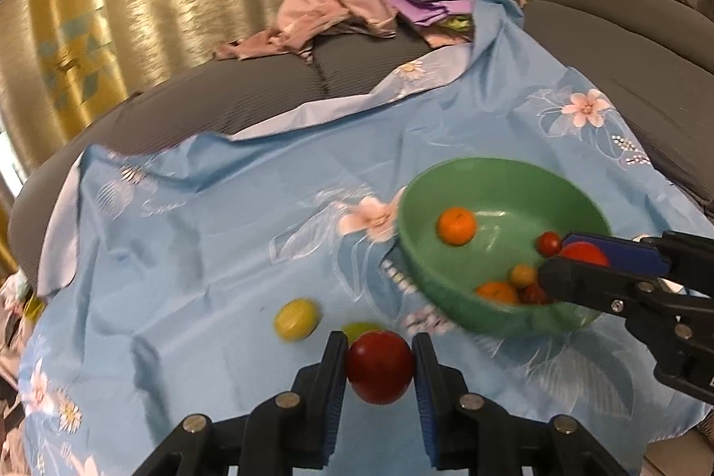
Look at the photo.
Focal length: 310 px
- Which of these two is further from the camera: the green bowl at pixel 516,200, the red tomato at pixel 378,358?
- In terms of distance to the camera, between the green bowl at pixel 516,200 and the red tomato at pixel 378,358 the larger belongs to the green bowl.
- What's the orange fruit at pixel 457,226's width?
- The orange fruit at pixel 457,226 is roughly 4.2 cm across.
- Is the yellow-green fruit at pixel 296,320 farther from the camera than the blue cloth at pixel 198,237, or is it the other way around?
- Ranking the yellow-green fruit at pixel 296,320 and the blue cloth at pixel 198,237 by depth, the farther comes out as the blue cloth.
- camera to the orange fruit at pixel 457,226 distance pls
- In this image, the depth of the orange fruit at pixel 457,226 is roughly 32.0 cm.
